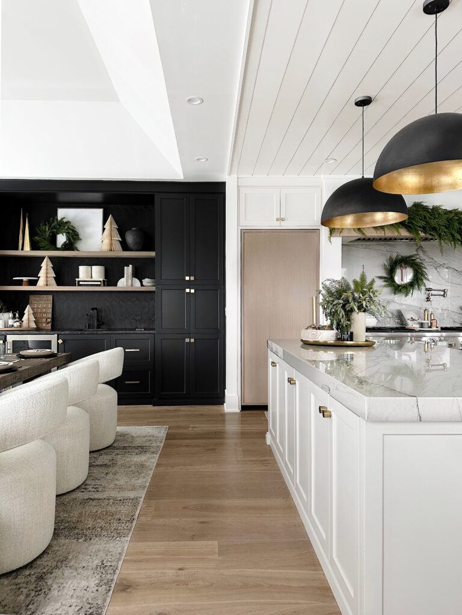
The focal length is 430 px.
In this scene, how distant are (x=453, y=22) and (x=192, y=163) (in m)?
2.54

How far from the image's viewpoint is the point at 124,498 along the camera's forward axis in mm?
2447

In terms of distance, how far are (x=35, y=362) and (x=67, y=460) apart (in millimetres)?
943

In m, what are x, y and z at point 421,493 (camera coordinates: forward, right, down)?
(1.17, 0.52, 0.51)

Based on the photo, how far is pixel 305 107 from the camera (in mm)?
2914

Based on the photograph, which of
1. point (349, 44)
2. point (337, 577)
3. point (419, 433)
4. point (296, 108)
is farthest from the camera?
point (296, 108)

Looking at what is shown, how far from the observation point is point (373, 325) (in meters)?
4.68

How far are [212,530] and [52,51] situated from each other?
3.65m

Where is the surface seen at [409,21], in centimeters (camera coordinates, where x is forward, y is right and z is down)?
(202, 85, -135)

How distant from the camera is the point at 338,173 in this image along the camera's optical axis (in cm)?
448

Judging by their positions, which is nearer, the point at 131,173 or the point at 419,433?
the point at 419,433

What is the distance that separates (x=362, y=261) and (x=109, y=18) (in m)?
3.36

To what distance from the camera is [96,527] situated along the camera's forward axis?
212cm

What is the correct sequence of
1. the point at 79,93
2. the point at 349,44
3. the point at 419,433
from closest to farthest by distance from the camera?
the point at 419,433 → the point at 349,44 → the point at 79,93

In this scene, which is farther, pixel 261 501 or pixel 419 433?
pixel 261 501

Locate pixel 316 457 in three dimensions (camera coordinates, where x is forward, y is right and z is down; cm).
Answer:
(178, 36, 63)

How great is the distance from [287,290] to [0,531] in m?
3.47

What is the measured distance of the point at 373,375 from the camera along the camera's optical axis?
1512mm

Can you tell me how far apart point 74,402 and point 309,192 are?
3249mm

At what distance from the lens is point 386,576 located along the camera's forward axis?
1.17m

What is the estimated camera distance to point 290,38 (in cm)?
214

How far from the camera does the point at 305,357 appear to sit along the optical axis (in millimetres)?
2098
